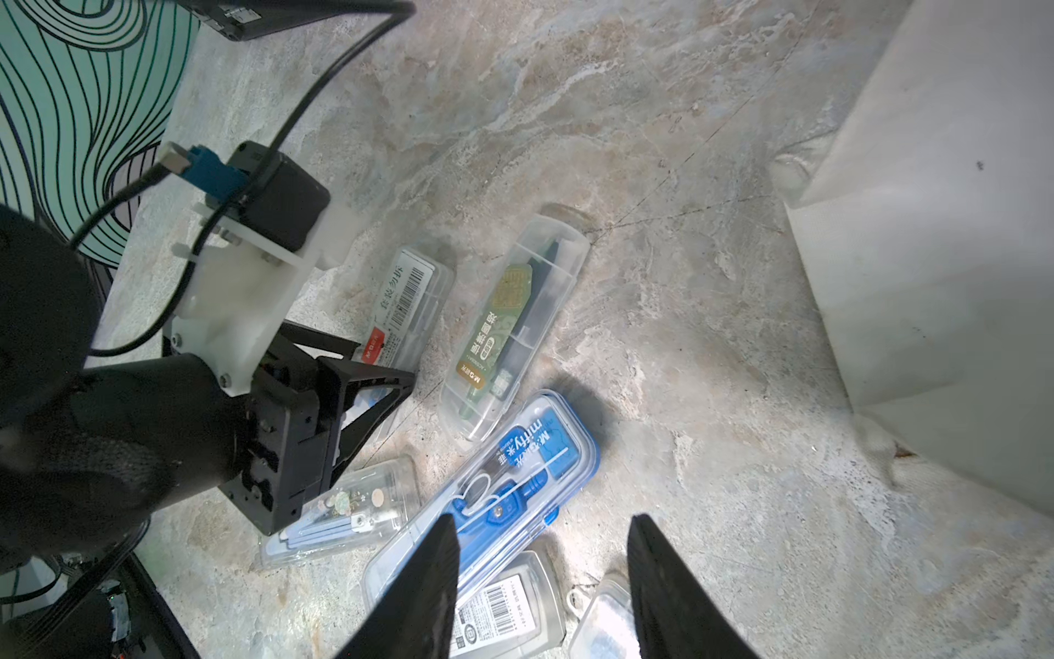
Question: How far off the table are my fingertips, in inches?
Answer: 4.5

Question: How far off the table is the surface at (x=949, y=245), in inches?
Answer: 0.7

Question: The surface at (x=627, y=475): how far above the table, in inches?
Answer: 0.0

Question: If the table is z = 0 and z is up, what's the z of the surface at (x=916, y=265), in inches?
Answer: 0.7

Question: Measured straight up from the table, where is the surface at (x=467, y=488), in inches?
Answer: 0.9

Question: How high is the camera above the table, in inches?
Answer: 8.2

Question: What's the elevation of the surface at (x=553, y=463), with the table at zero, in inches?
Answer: 1.0

